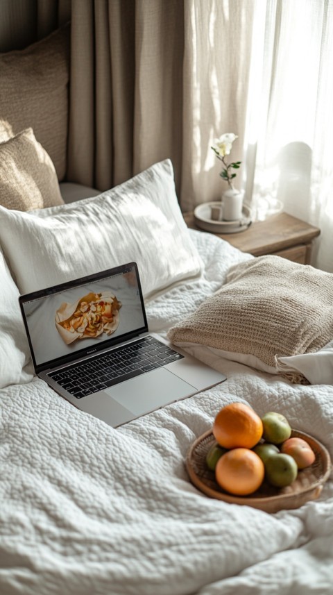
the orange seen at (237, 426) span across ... 0.08 metres
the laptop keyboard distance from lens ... 2.08 metres
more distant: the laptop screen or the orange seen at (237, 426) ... the laptop screen
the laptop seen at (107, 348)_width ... 0.30 metres
